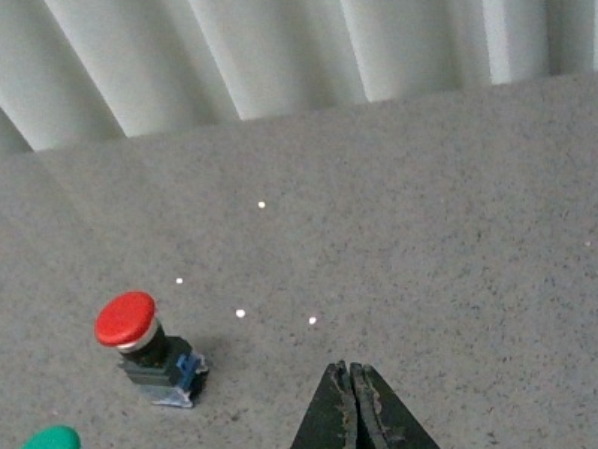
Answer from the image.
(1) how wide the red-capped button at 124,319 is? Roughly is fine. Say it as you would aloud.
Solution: Four centimetres.
